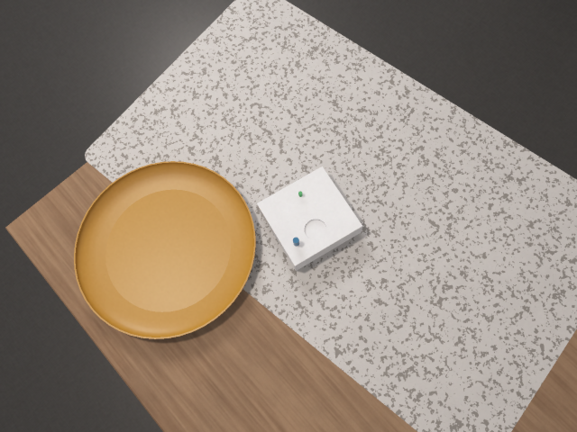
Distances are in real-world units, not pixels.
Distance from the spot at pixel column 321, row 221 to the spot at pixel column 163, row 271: 21.8cm
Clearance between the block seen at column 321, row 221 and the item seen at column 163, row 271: 1.2cm
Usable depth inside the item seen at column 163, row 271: 1.7cm
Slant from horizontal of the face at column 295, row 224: 0°
